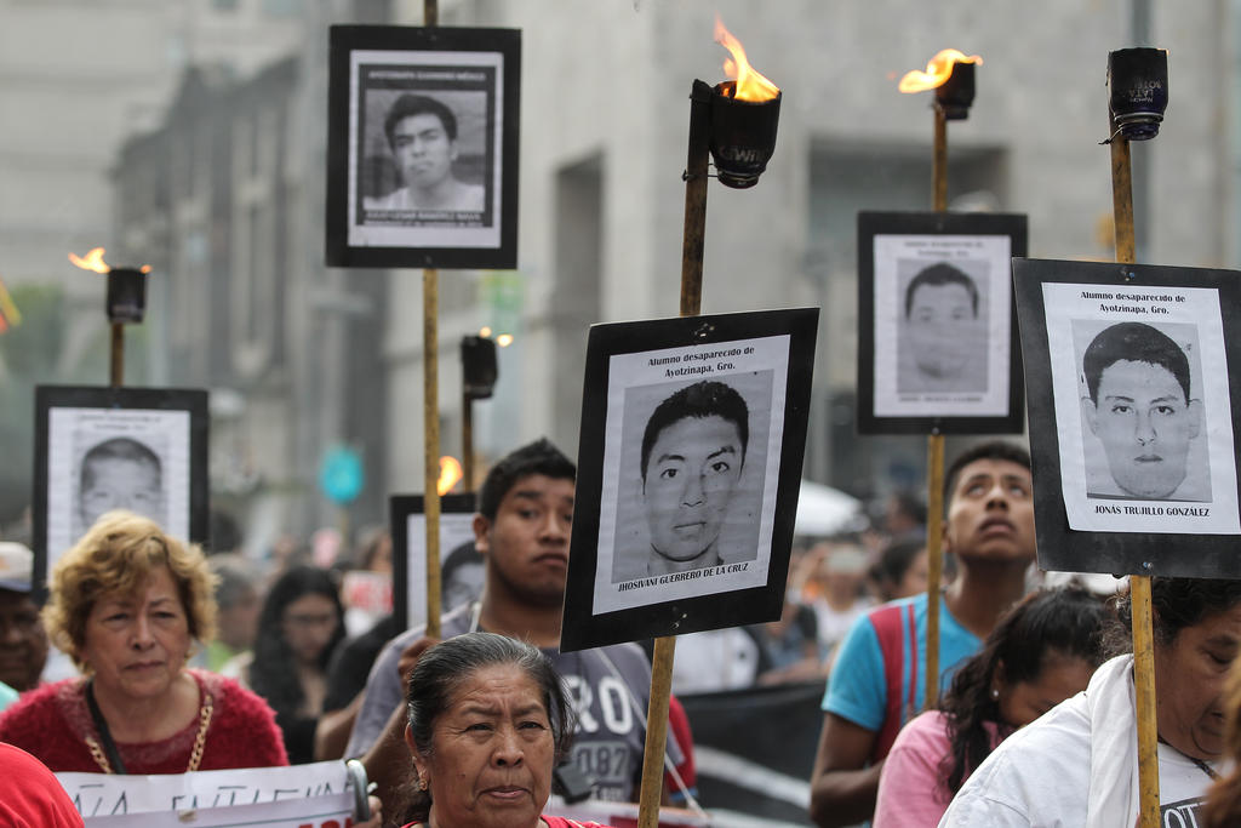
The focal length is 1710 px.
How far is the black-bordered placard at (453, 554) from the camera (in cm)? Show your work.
Edges: (409, 494), (409, 629)
Real size: about 38.1 cm
Size in the image = 629 - 494 = 135 px
Distance from the camera = focal length * real size / size in the image = 1710 * 38.1 / 135 = 482.6 cm
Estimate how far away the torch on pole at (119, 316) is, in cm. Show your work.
Edges: (74, 253), (117, 388)
Real size: about 38.3 cm
Size in the image = sqrt((117 - 74)^2 + (388 - 253)^2) = 142 px
Distance from the camera = focal length * real size / size in the image = 1710 * 38.3 / 142 = 461.2 cm
